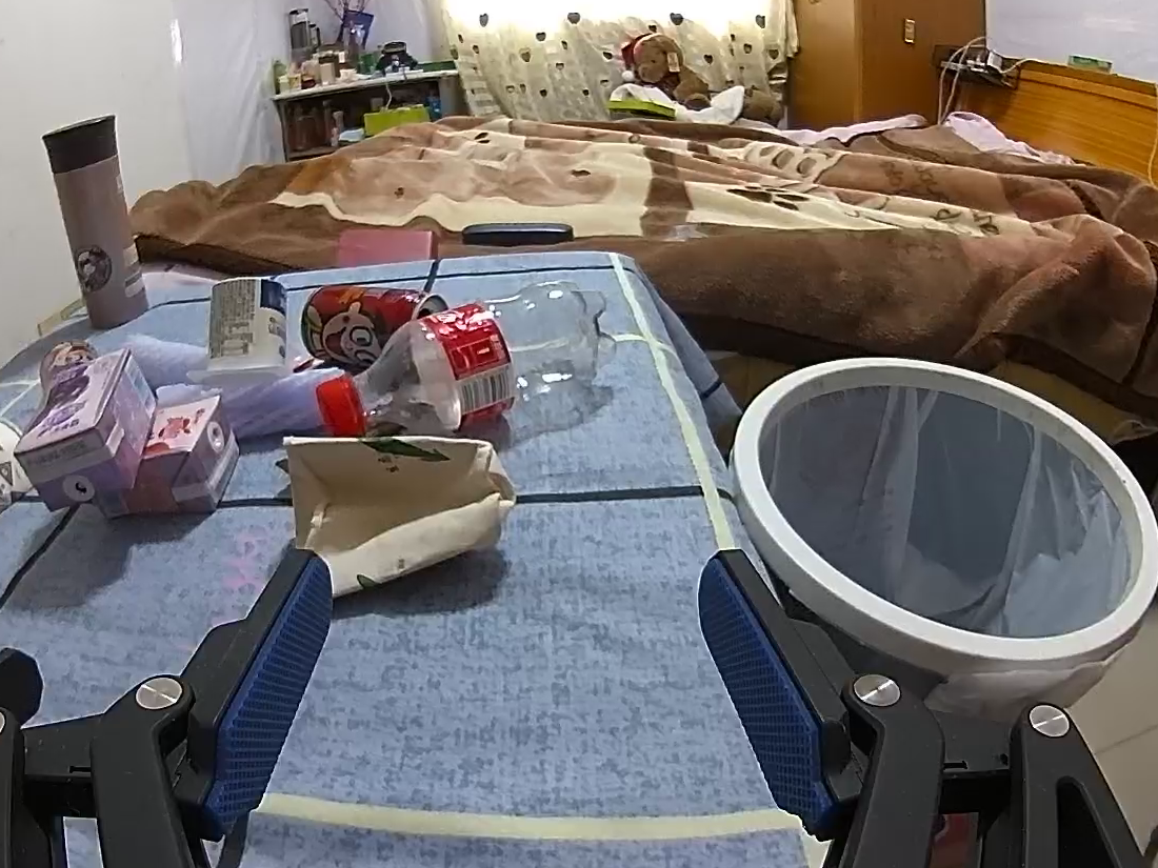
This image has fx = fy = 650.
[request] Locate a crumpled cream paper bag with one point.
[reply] x=399, y=507
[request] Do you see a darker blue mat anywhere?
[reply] nope
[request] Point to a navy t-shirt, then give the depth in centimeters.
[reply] No navy t-shirt in view, so I can't say.
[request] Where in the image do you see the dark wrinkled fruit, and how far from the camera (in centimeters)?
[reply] I can't answer that: there isn't a dark wrinkled fruit in the photo.
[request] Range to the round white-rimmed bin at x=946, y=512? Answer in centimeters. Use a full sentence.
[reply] The image puts the round white-rimmed bin at x=946, y=512 at a depth of 35.3 centimeters.
